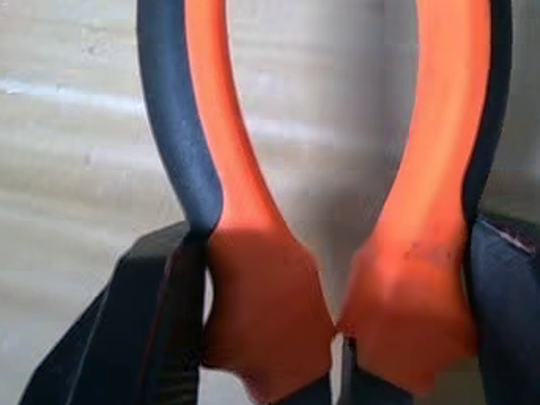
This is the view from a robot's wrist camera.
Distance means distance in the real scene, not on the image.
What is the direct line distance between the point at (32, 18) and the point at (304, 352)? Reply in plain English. 12.9 centimeters or so.
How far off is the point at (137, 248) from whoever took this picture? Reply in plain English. About 8.3 centimeters from the camera.
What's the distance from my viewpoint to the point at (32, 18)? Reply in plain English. The point at (32, 18) sits about 16.8 centimeters away.
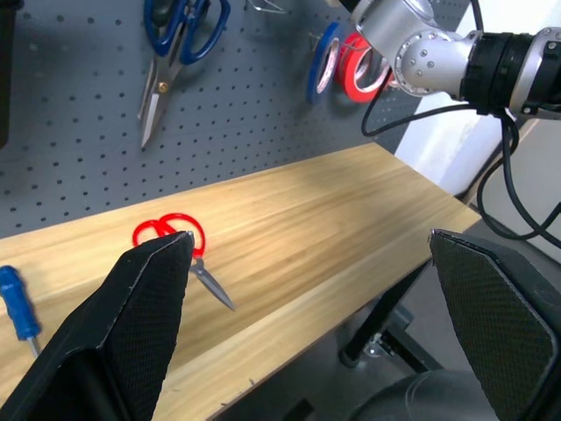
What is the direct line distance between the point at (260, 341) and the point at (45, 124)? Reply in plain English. 31.0 centimeters or so.
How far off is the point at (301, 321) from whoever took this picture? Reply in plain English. About 40.2 centimeters from the camera.
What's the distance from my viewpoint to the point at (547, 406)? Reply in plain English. The point at (547, 406) sits about 6.1 centimeters away.
